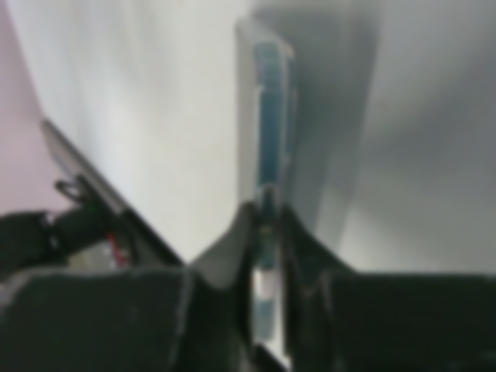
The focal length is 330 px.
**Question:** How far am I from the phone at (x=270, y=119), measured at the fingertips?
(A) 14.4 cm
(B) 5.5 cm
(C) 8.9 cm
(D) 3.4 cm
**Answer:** B

